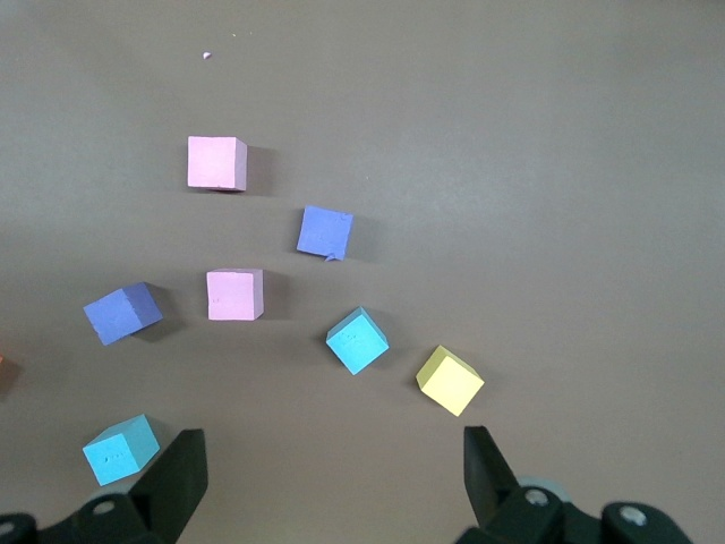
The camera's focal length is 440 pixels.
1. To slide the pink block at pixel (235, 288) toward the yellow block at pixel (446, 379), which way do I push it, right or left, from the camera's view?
right
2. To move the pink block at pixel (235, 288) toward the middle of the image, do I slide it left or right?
right
